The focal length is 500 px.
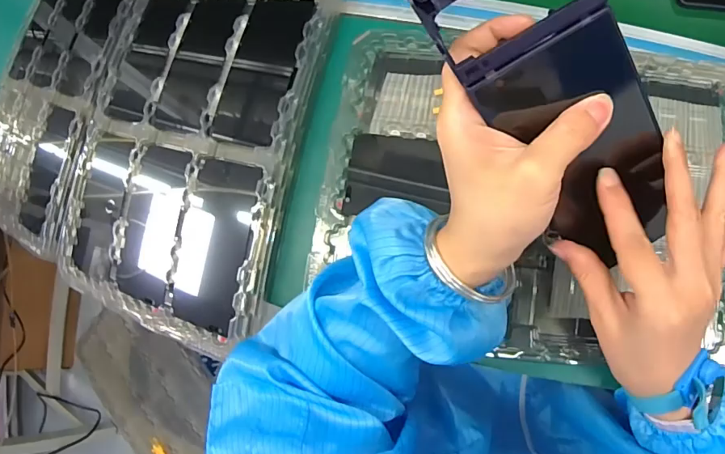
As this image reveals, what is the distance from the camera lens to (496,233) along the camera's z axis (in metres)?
0.233

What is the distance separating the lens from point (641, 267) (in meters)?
0.220

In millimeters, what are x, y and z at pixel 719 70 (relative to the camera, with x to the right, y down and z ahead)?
(323, -138, 352)

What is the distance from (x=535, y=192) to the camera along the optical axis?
0.217 meters

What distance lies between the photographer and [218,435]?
1.083ft

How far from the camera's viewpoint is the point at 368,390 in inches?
13.30

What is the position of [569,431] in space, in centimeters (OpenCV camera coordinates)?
(17.4, 19.5, 40.1)

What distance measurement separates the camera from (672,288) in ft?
0.703

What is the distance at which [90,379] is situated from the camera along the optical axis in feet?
3.034

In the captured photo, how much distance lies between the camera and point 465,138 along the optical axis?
23.1cm

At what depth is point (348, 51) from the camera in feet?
1.524
